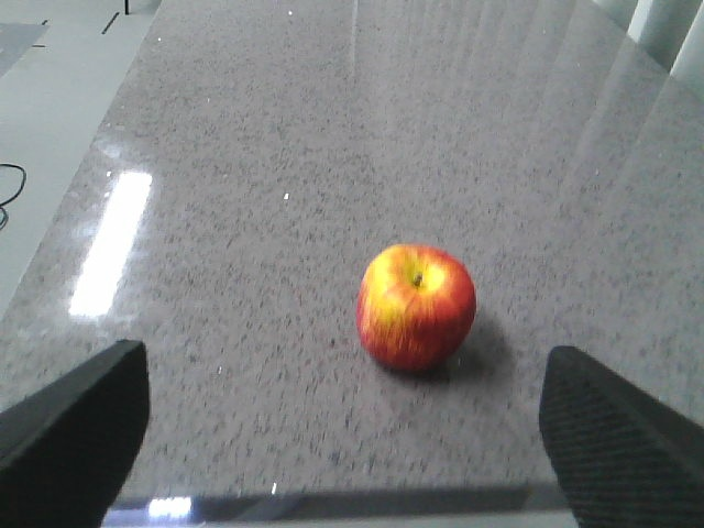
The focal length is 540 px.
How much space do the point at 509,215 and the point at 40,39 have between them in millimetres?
2937

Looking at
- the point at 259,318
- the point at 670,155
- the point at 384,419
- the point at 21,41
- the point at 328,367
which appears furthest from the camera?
the point at 21,41

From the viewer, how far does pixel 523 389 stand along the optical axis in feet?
1.116

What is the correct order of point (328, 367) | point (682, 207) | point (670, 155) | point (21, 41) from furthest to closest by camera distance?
1. point (21, 41)
2. point (670, 155)
3. point (682, 207)
4. point (328, 367)

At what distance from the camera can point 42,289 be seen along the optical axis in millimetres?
379

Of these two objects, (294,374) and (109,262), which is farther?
(109,262)

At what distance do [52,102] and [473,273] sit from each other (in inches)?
92.36

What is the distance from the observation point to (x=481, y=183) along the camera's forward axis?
50.0 cm

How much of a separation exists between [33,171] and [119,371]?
2.118 metres

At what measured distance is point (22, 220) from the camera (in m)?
1.722

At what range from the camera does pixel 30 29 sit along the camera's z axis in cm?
275.6

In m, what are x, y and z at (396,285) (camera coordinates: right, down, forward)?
(0.026, 0.021, 0.308)

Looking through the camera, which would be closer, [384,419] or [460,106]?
[384,419]

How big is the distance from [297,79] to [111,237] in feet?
1.006

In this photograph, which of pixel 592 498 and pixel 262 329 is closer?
pixel 592 498

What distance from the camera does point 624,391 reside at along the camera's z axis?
3.58 inches

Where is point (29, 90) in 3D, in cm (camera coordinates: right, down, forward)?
(-135.2, -66.5, 230.6)

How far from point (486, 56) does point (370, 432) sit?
0.551m

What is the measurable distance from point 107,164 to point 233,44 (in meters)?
0.282

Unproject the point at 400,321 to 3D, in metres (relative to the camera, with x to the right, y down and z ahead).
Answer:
(0.028, 0.041, 0.303)

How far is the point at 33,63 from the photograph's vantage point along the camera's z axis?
2.486 meters

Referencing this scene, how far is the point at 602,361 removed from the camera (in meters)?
0.360

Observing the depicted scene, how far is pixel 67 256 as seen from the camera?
40.5 cm
